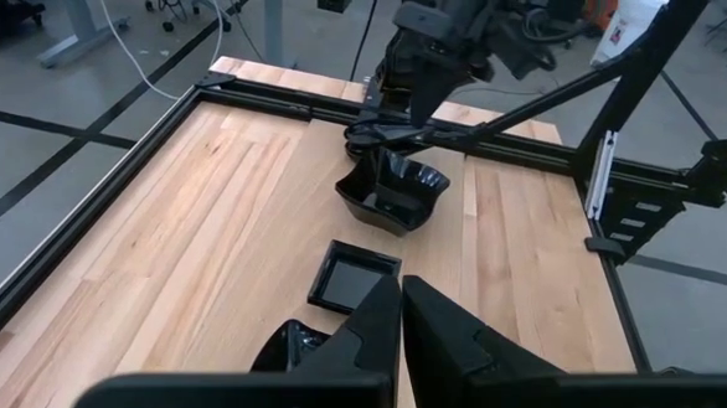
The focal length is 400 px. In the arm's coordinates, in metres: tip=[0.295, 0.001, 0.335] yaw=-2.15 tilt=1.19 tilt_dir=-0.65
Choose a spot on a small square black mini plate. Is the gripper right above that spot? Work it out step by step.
Small square black mini plate: at (355, 266)
Where the gripper would land: below the picture
Offset right in the picture ≈ 0.006 m
Offset up in the picture ≈ 0.157 m
Picture right, in the arm's axes = (cos(yaw), sin(yaw)) = (cos(-2.15), sin(-2.15)) = (-0.547, -0.837)
Picture up, in the arm's axes = (-sin(yaw), cos(yaw)) = (0.837, -0.547)
Move = offset right × picture right + offset up × picture up = 0.006 × (-0.547, -0.837) + 0.157 × (0.837, -0.547) = (0.128, -0.091) m
Goal = tip + move = (0.295, 0.001) + (0.128, -0.091) = (0.423, -0.090) m
Distance to move = √(0.128² + (-0.091)²) = 0.157 m
Lined up (within 0.02 m)? 0.157 ≥ 0.02, so no
